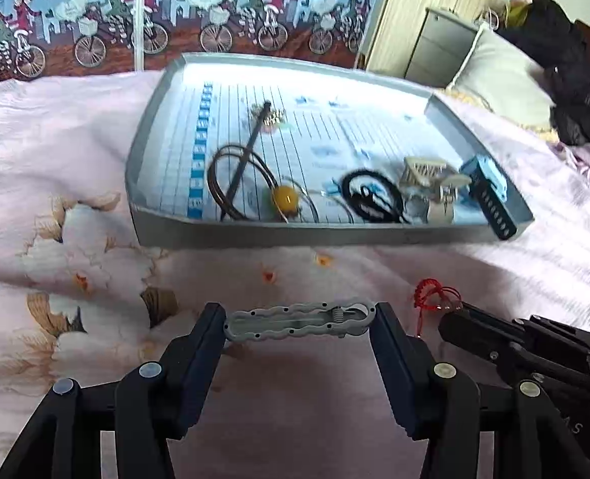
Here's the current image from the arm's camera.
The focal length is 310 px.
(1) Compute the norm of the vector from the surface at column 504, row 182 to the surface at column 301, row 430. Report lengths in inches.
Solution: 11.1
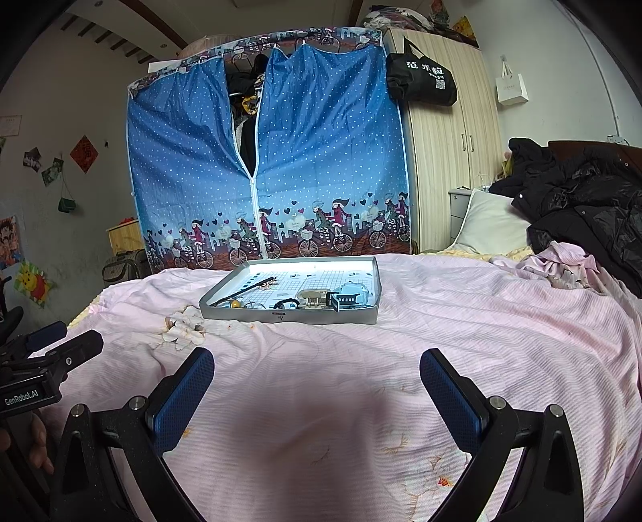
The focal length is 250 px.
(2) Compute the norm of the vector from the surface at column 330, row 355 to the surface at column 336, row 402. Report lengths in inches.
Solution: 3.4
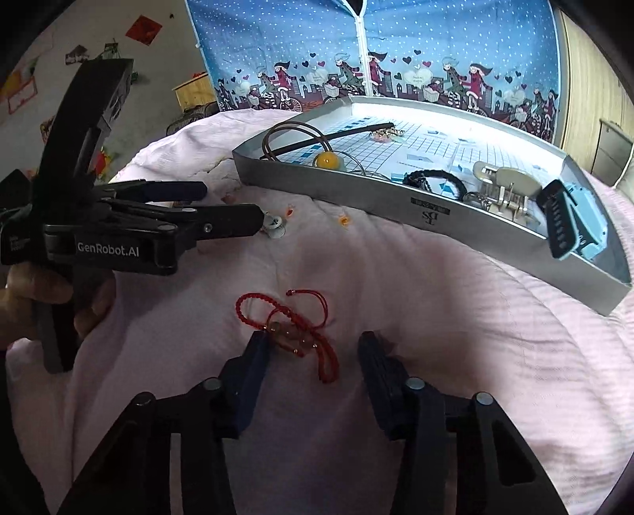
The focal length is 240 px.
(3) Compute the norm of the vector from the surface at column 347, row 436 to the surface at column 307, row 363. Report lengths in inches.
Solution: 1.5
